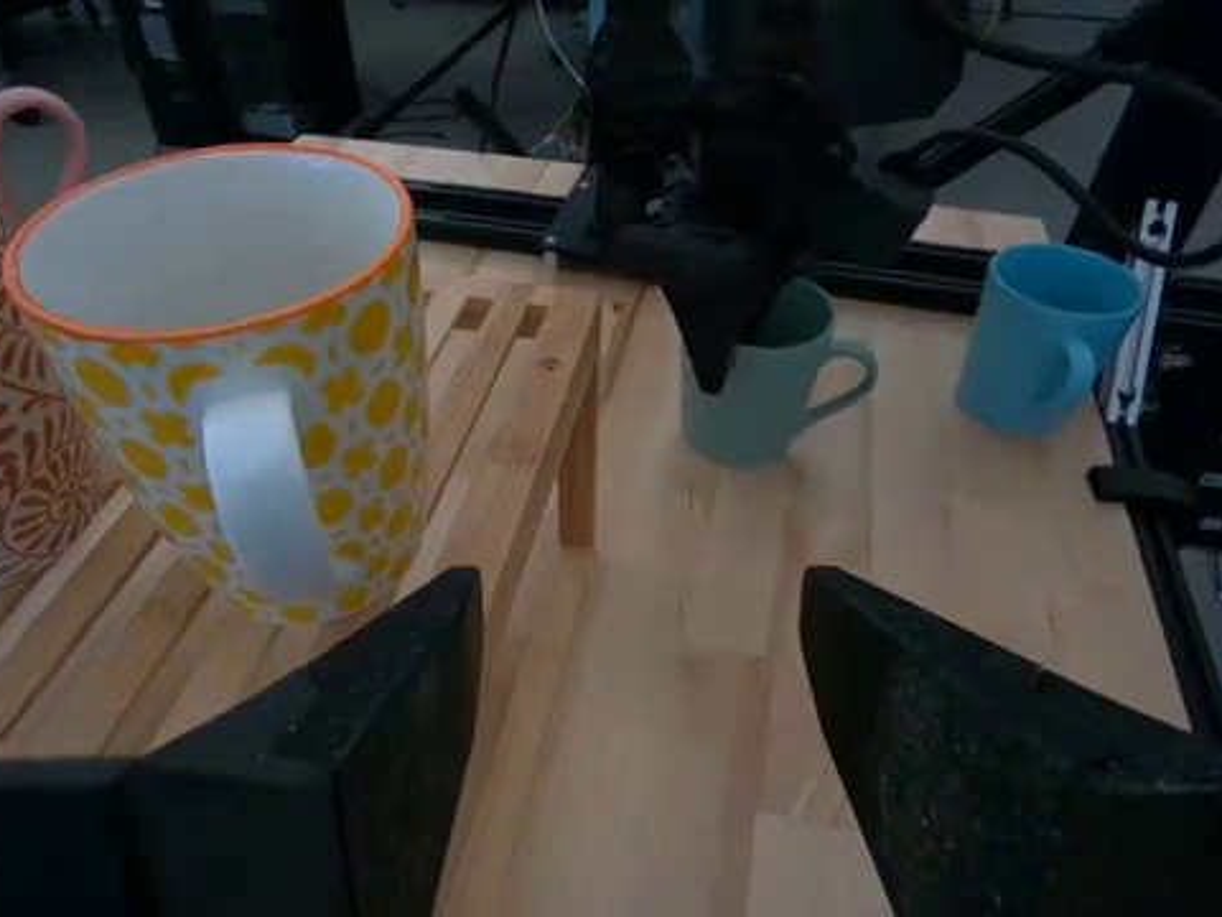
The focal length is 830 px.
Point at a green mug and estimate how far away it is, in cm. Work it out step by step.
Pixel: (770, 390)
Edges: (697, 450), (834, 332)
Size in pixels = sqrt((834 - 697)^2 + (450 - 332)^2) = 181 px
Actual size: about 11.2 cm
Distance = focal length * actual size / size in pixels = 830 * 11.2 / 181 = 51.4 cm
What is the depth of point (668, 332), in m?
0.624
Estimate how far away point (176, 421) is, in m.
0.164
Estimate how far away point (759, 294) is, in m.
0.402
